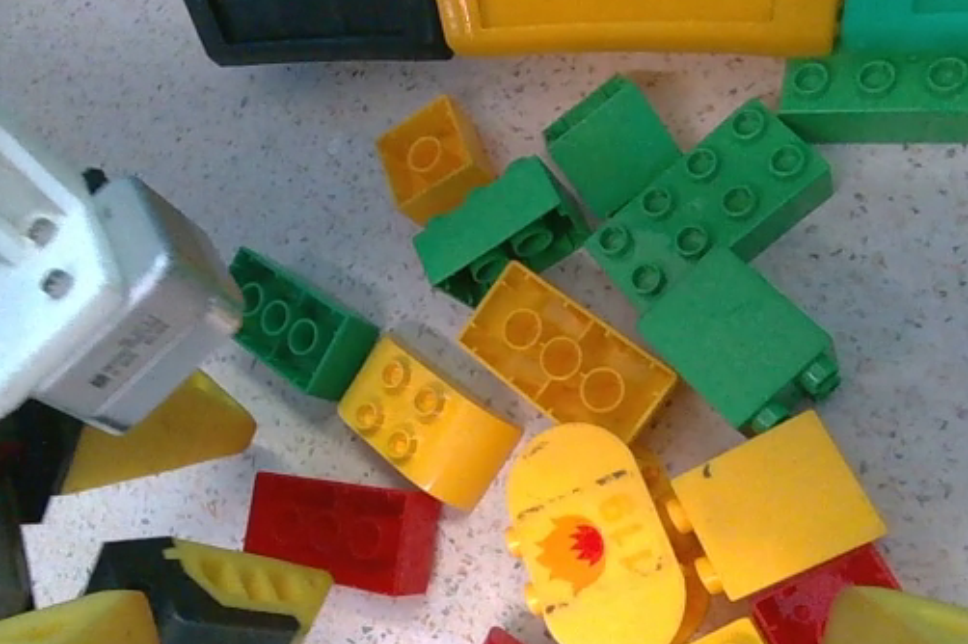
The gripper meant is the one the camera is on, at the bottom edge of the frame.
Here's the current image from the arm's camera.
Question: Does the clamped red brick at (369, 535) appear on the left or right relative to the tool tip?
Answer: left

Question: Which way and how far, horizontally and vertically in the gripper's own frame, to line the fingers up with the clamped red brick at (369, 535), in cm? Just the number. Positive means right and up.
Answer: (-3.6, -8.6)

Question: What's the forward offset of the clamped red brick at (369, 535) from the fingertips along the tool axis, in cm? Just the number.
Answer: 11.9

